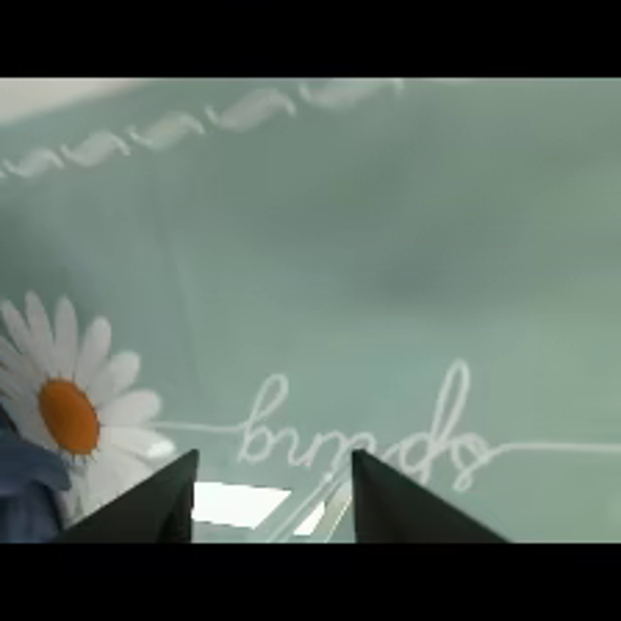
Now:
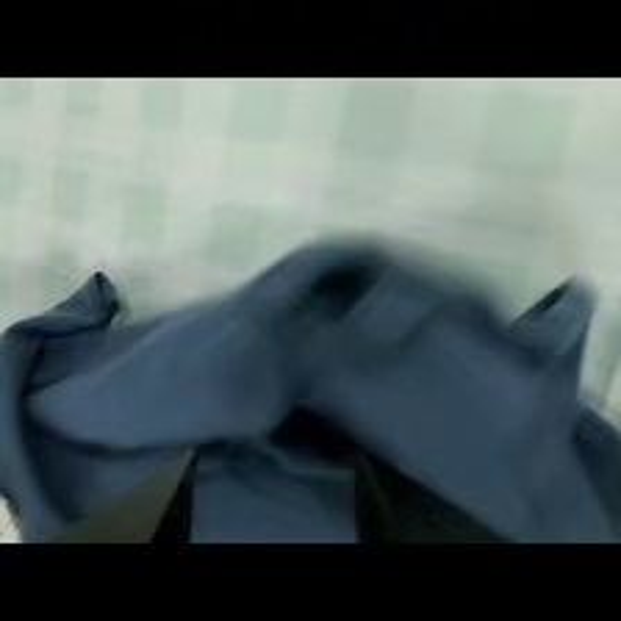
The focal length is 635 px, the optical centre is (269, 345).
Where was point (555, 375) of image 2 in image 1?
out of view
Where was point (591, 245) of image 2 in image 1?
out of view
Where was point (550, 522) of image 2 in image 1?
out of view
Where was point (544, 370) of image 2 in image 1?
out of view
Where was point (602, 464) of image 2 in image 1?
out of view
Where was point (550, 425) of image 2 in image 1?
out of view
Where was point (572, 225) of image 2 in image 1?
out of view
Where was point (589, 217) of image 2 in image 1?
out of view
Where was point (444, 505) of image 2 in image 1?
on the gripper
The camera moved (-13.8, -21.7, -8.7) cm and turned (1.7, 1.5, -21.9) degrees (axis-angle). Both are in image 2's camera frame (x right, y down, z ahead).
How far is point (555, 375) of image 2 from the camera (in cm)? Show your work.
Same point in image 1: out of view, so can't triangulate
Depth by eye ≈ 29.8 cm
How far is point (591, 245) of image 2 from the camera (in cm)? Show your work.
Same point in image 1: out of view, so can't triangulate
Depth by eye ≈ 29.4 cm
